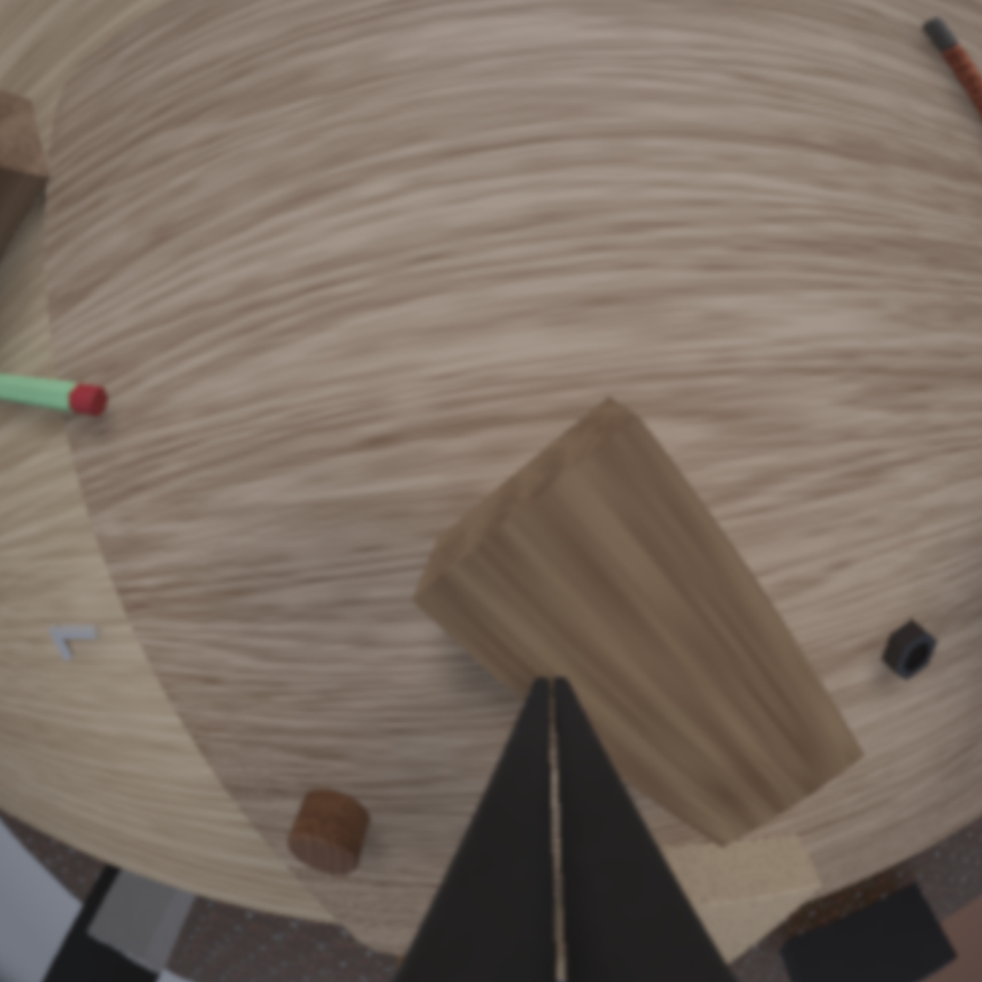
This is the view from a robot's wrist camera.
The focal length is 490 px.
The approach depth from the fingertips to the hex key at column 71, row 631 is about 2.2 cm.
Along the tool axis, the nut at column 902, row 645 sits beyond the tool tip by 2.4 cm.
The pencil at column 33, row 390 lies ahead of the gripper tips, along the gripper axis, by 2.1 cm.
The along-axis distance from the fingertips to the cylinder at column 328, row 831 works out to 0.7 cm.
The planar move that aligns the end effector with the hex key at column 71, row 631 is 16.3 cm to the left and 2.0 cm down.
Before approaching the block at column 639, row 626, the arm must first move 1.5 cm to the right and 1.1 cm up.
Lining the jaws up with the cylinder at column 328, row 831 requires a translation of 6.6 cm to the left and 7.4 cm down.
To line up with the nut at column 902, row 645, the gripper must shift right.
